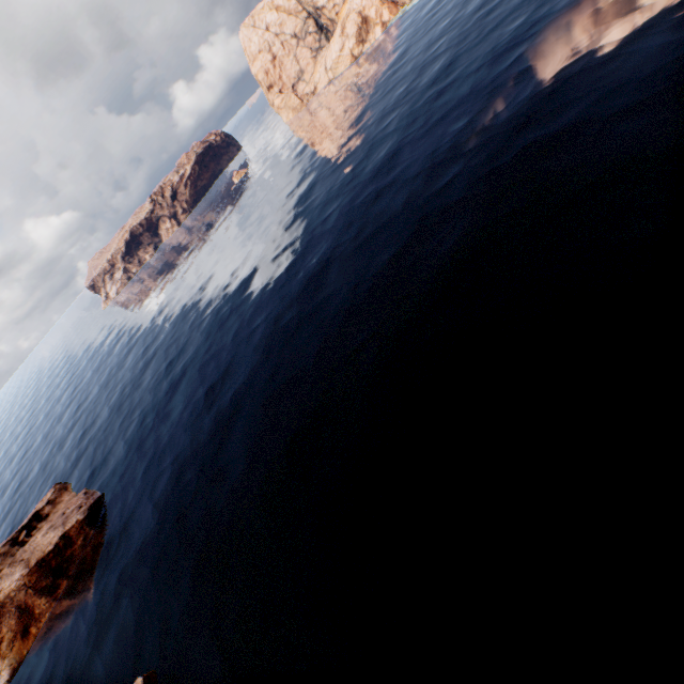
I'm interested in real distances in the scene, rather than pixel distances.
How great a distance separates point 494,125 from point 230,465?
142ft

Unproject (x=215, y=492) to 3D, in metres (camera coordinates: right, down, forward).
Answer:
(-11.64, 13.80, 31.44)

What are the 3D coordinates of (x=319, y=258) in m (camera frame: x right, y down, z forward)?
(-2.99, -10.93, 44.56)

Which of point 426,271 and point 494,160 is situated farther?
point 494,160

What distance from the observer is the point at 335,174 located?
5853 centimetres

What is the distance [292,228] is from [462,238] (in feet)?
116

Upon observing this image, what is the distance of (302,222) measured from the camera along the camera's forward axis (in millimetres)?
55562

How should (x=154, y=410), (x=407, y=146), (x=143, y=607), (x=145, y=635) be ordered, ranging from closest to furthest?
(x=145, y=635), (x=143, y=607), (x=407, y=146), (x=154, y=410)

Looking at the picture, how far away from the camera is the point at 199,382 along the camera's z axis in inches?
1850

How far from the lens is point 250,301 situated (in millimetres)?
51156

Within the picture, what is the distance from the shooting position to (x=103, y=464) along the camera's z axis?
52.9 m

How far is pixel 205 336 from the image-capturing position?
5516 cm

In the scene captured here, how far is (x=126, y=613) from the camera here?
98.1ft

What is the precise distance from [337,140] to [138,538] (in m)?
72.4

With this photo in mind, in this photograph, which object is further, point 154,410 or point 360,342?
point 154,410

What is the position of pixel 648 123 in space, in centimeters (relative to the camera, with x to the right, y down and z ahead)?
(2107, -1504, 2353)

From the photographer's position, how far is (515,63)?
39875mm

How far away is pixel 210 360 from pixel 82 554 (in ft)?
88.5

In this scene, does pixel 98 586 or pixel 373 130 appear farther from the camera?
pixel 373 130

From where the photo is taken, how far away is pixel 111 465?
166 ft

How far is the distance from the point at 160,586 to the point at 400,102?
7221 centimetres

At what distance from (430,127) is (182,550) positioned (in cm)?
5509

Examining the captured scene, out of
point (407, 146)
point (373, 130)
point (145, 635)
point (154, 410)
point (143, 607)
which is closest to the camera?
point (145, 635)
